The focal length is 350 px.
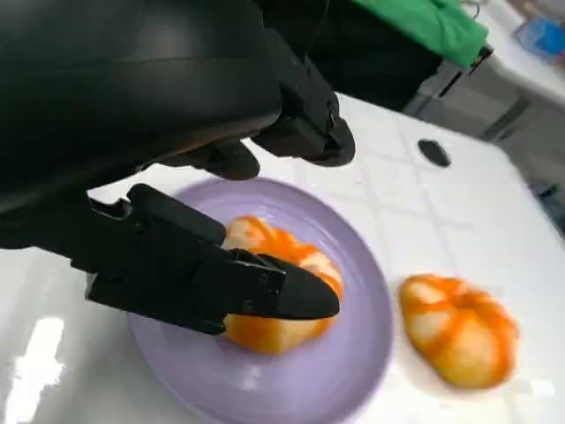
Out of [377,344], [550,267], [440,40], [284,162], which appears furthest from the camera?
[440,40]

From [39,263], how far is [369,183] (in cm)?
33.5

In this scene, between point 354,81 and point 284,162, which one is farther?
point 354,81

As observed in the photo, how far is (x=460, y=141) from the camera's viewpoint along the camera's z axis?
60.9 cm

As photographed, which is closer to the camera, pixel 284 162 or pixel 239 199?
pixel 239 199

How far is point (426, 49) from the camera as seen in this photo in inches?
26.27

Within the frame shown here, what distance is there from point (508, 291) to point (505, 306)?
1.11 inches

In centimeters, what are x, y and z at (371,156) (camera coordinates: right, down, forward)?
(11.0, -7.4, 45.6)

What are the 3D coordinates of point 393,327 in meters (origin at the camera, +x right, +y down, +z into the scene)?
(0.081, 0.087, 0.265)

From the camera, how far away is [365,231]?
367mm

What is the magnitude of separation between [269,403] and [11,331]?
15.7cm

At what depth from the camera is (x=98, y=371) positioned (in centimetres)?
20.0

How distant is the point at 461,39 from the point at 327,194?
1.683 feet

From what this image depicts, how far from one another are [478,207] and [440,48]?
345 millimetres

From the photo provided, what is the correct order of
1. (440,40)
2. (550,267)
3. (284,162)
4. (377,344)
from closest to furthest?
(377,344) < (284,162) < (550,267) < (440,40)

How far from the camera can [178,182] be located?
0.305 m

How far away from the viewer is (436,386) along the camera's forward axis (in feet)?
0.948

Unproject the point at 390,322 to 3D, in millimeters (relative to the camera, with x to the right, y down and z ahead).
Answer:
(80, 85, 268)

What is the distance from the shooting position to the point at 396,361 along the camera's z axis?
11.33 inches

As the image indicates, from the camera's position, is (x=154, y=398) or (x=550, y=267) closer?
(x=154, y=398)

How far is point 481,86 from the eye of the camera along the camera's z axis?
7.320ft

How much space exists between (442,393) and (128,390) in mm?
243
